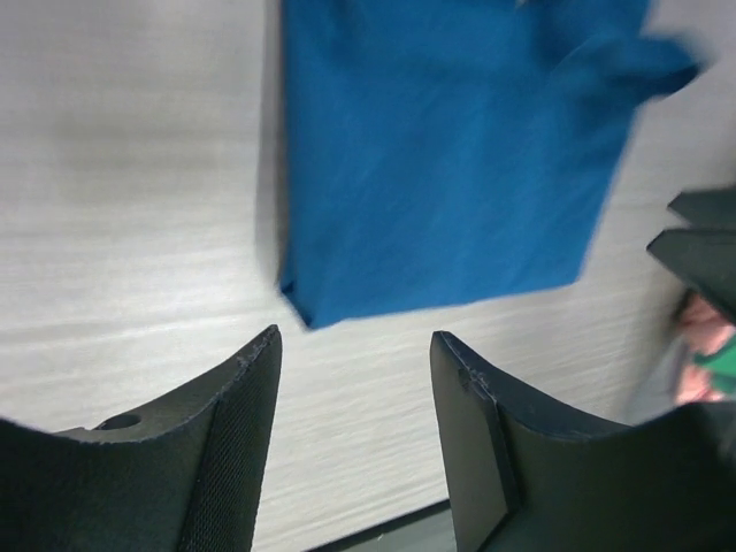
[request] Which is nearer in depth, the point at (40, 395) or the point at (694, 179)? Answer in a sentence.
[reply] Looking at the point at (40, 395) and the point at (694, 179), what sits nearer the lens is the point at (40, 395).
[request] How far from the point at (468, 47) is the shirt at (449, 150) (m)? Answer in a sentence.
[reply] Measured in 3D, the distance from the shirt at (449, 150) to the point at (468, 47) is 0.046 metres.
[request] Looking at this photo, is the shirt at (449, 150) or the point at (90, 60) farther from where the picture was taken? Answer in a sentence.
[reply] Of the shirt at (449, 150) and the point at (90, 60), the more distant from the viewpoint is the shirt at (449, 150).
[request] Give the 3D distance separating the point at (472, 146) and the point at (40, 395). Measure in m. Answer in a sentence.
[reply] Taking depth into account, the point at (472, 146) and the point at (40, 395) are 0.240 metres apart.
[request] please estimate depth for the point at (472, 146)
Measure in m. Answer in a sentence.
[reply] In camera coordinates, the point at (472, 146) has a depth of 0.229 metres.
[request] From the camera, how far is the point at (514, 46) (m)? Answer in a sentence.
[reply] From the lens, the point at (514, 46) is about 0.215 metres away.
